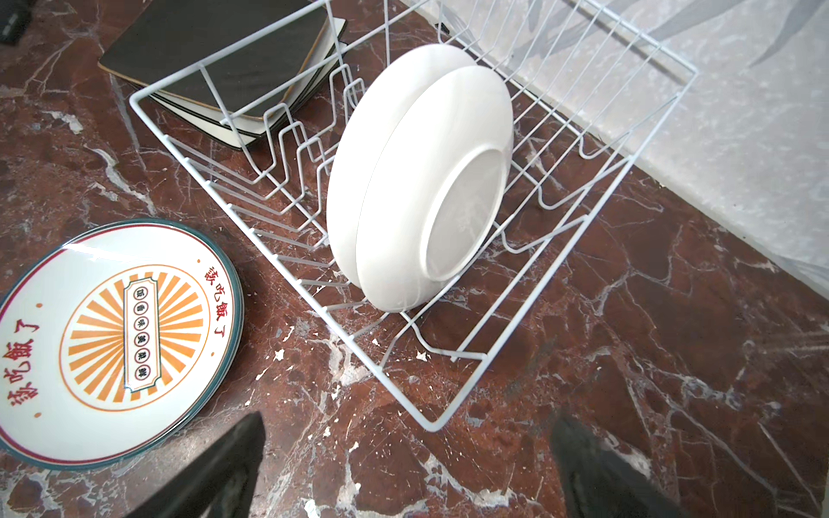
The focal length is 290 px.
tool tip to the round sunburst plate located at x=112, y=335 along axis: 15.1cm
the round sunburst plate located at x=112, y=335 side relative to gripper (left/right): Left
